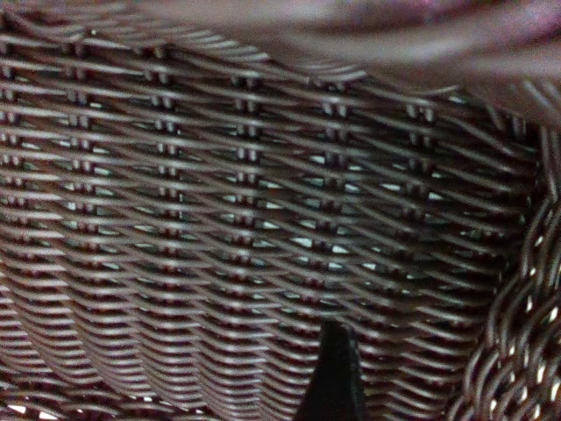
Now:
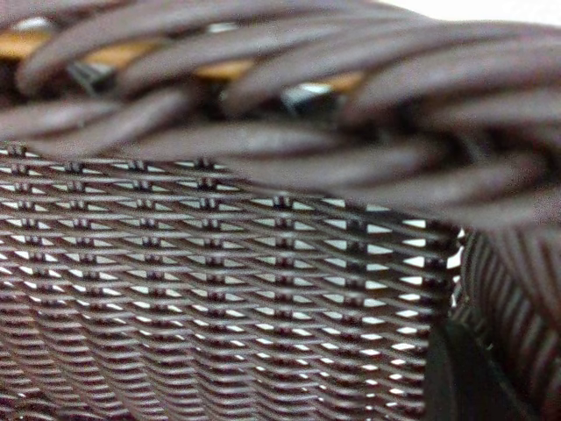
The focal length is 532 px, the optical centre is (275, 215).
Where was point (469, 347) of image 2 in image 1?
on the gripper
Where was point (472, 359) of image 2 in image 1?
on the gripper
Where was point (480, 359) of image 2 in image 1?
on the gripper
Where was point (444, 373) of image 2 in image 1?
on the gripper
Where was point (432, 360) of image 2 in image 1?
on the gripper
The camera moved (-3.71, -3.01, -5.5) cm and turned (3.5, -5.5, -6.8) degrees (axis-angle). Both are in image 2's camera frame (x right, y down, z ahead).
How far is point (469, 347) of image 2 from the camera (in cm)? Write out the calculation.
Match in image 1: it moves with the camera, so can't triangulate
Depth: about 10.9 cm
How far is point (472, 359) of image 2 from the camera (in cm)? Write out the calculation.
Match in image 1: it moves with the camera, so can't triangulate
Depth: about 10.4 cm
